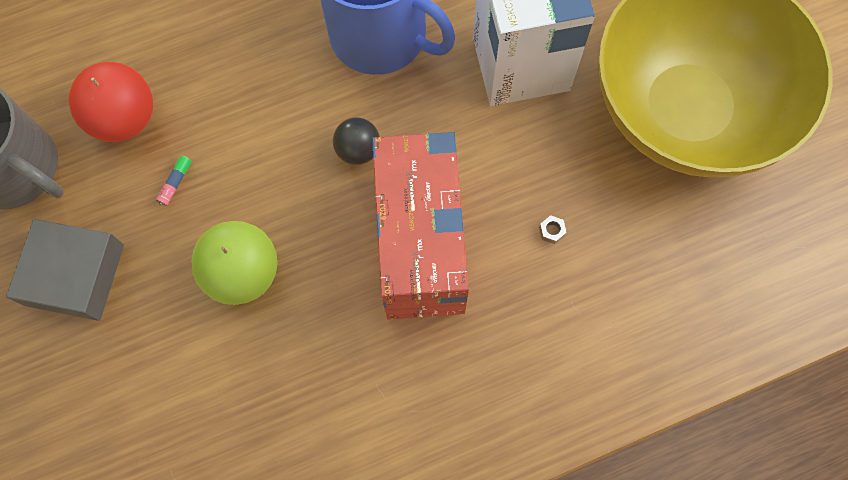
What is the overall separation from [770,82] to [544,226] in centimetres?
23.3

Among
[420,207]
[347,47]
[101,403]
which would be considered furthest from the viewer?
[347,47]

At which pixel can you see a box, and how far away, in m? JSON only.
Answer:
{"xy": [420, 226], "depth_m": 0.621}

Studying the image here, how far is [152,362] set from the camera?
67.7cm

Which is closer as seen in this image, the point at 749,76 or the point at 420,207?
the point at 420,207

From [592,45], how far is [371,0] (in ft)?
0.665

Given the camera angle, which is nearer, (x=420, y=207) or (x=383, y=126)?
(x=420, y=207)

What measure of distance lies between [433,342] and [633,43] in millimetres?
309

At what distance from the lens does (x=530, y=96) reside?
73.6 centimetres

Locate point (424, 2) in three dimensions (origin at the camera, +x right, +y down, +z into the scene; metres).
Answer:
(0.000, -0.186, 0.666)

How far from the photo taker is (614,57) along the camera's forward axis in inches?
28.20

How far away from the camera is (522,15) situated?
627 mm

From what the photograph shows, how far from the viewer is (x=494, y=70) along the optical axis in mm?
679

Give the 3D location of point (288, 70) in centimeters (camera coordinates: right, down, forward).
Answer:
(-12.0, -15.0, 75.2)

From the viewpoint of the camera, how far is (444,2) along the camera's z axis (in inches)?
30.33

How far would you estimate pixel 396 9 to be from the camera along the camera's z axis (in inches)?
26.01

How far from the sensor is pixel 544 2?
630mm

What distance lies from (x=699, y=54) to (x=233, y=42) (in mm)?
413
